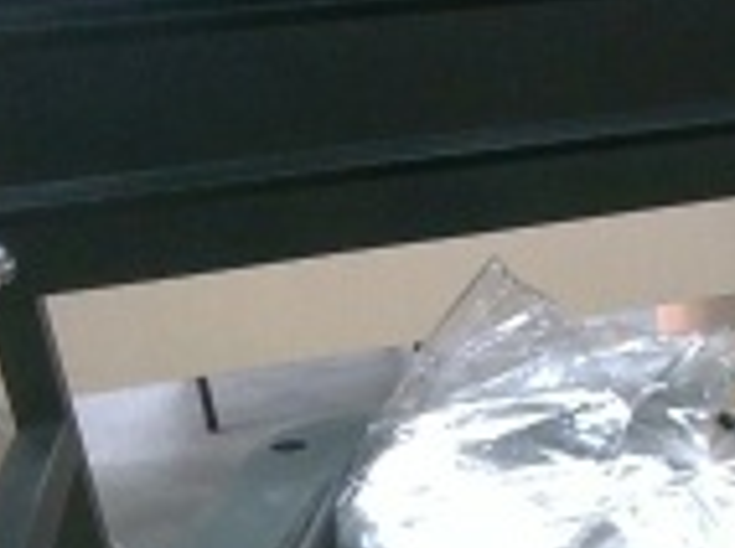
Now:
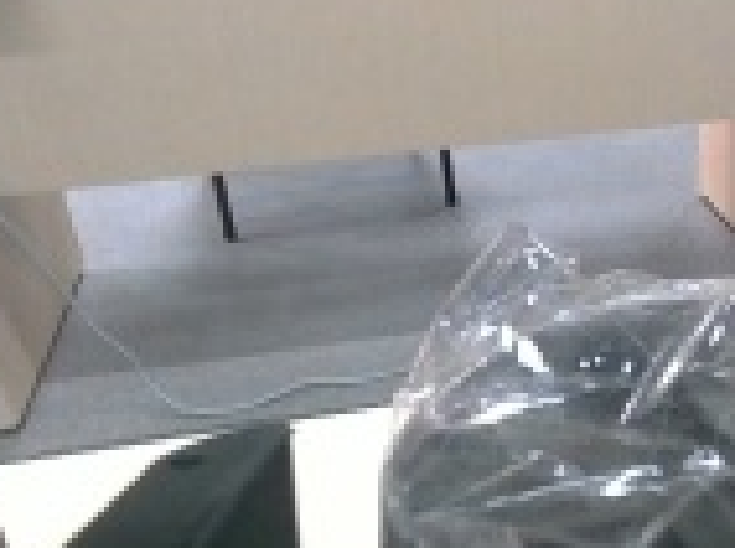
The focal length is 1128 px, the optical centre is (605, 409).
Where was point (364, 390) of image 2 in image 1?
out of view
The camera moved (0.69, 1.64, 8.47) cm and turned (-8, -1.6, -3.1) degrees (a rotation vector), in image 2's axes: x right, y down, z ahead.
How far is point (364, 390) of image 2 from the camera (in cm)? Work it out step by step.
In image 1: out of view, so can't triangulate
Estimated depth ~ 159.0 cm
